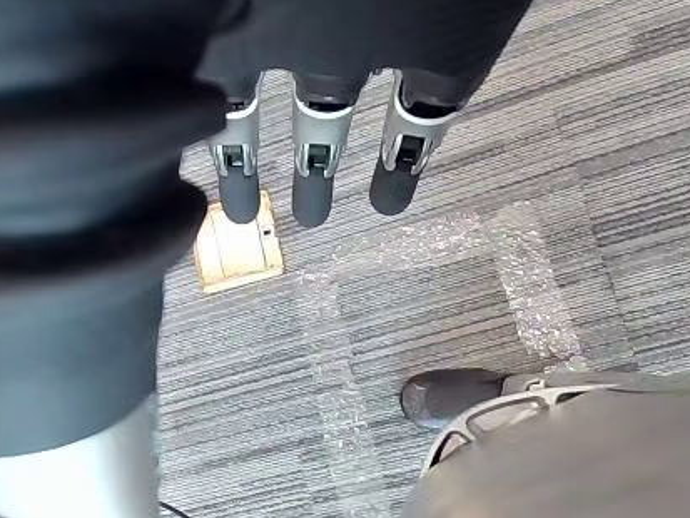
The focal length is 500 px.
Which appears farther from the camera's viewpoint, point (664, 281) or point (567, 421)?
point (664, 281)

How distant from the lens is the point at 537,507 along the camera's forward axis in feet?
0.425

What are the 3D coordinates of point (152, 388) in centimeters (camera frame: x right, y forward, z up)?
(-2.2, 5.7, -1.5)

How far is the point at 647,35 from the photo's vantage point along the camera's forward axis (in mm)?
576

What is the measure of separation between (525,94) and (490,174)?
0.098m

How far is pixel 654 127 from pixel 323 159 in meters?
0.532

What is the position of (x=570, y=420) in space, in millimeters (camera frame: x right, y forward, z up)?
(76, 171, -54)

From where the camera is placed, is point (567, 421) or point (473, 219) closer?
point (567, 421)

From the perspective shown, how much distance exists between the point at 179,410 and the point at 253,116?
55.3cm

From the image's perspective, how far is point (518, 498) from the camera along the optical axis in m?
0.136

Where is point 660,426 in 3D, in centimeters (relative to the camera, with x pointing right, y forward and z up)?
(9.0, 14.7, -4.8)

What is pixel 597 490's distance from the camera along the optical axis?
12.7 cm

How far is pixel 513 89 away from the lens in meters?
0.587

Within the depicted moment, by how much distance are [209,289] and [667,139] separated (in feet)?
1.757

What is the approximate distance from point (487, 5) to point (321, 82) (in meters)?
0.060

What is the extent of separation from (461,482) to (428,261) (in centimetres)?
42.3

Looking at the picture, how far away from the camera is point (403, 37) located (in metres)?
0.069

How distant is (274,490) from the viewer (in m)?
0.569

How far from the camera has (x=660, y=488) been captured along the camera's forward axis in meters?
0.118

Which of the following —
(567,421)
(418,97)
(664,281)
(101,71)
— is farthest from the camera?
(664,281)

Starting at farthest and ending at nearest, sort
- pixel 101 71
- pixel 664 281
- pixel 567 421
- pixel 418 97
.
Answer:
1. pixel 664 281
2. pixel 567 421
3. pixel 418 97
4. pixel 101 71

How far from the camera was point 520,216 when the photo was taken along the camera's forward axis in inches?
22.33

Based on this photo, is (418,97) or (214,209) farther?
(214,209)
